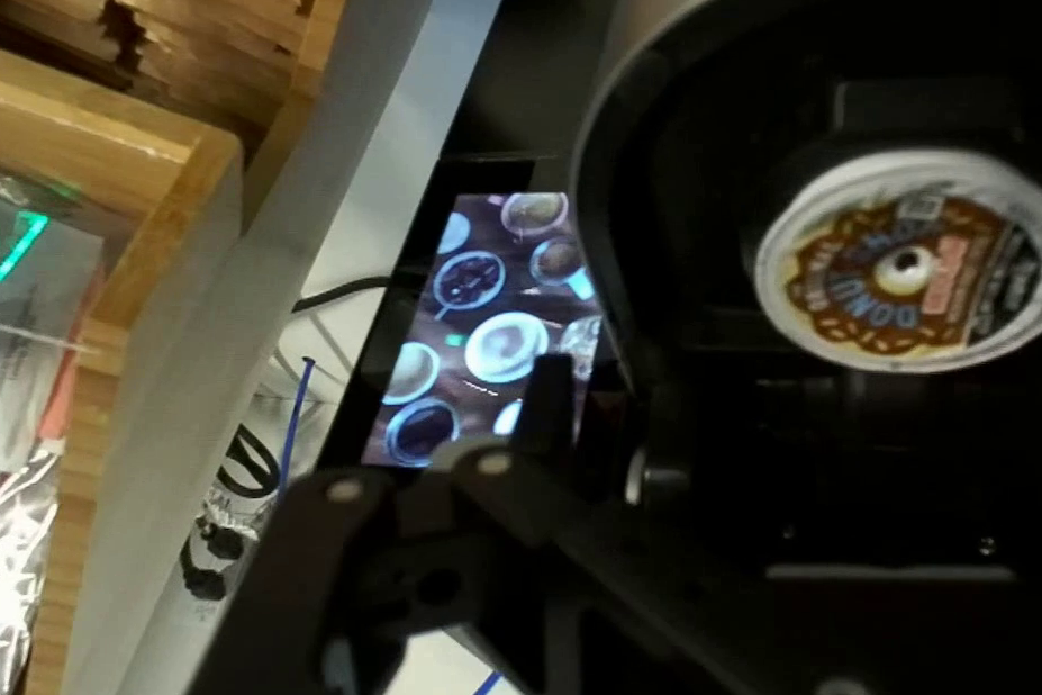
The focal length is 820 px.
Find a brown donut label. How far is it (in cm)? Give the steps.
Position in the image: (845, 292)
Edges: (797, 310), (1034, 247)
Span in the image = sqrt((1034 - 797)**2 + (310 - 247)**2) = 245 px
Actual span ~ 3.9 cm
Distance from the camera = focal length * actual span / span in the image = 820 * 3.9 / 245 = 13.1 cm
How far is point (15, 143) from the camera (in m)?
0.18
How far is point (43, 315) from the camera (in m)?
0.20
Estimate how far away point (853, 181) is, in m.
0.12
